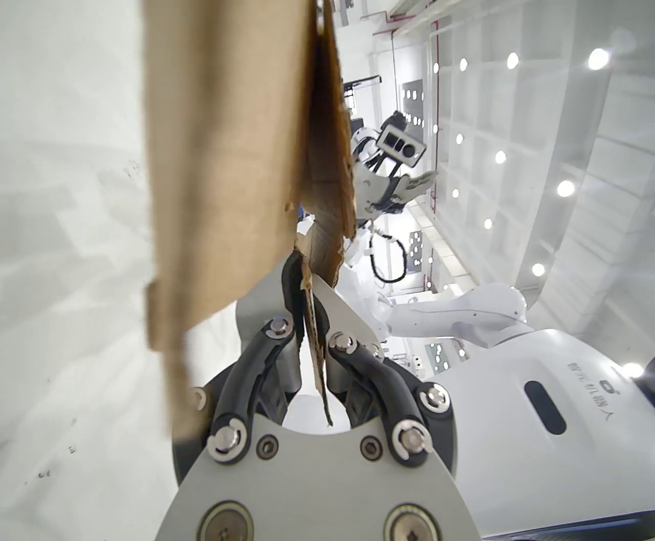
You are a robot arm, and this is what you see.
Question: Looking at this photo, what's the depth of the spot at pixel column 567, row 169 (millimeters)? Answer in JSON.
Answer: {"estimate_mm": 4256}

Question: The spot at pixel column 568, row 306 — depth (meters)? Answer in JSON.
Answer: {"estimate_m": 4.724}

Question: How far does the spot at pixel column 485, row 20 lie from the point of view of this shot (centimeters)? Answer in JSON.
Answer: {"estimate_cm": 465.7}

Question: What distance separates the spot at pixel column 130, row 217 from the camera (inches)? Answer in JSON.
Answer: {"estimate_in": 9.1}

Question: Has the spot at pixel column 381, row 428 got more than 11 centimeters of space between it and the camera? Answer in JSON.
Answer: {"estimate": false}

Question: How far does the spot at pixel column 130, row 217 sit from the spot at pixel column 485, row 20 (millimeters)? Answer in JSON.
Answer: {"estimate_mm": 7940}

